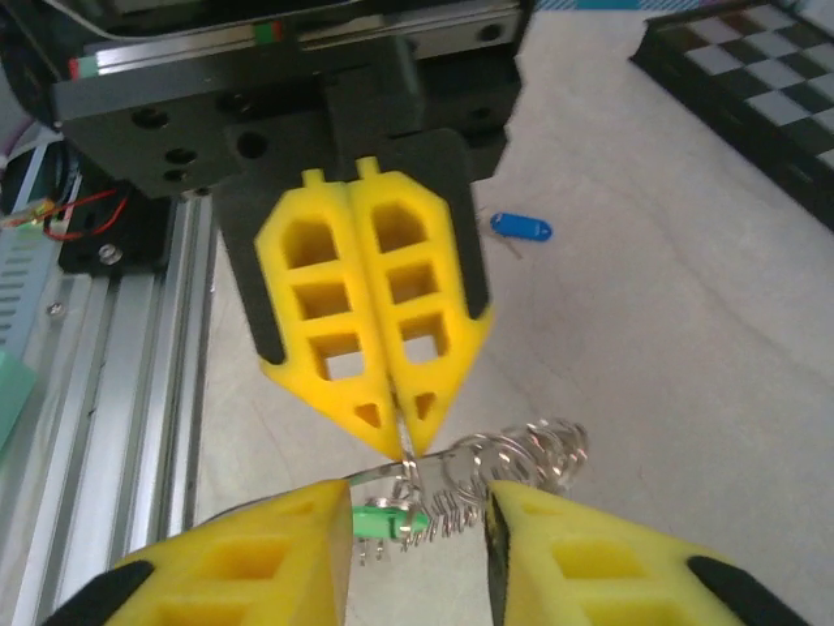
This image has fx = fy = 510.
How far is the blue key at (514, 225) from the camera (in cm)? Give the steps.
Actual size ≈ 5.1 cm
Edge pixels: (489, 222), (553, 231)
Apparent size = √((553 − 489)² + (231 − 222)²) = 65 px
Depth = focal length × actual size ÷ apparent size = 510 × 5.1 ÷ 65 = 40.0 cm
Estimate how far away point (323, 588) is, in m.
0.069
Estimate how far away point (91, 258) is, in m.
0.347
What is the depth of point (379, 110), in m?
0.103
